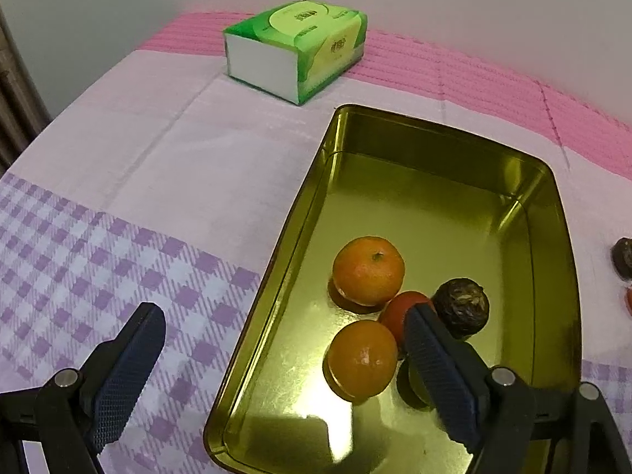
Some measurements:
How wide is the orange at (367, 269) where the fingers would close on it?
1.5 inches
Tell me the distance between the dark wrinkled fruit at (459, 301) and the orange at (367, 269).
2.3 inches
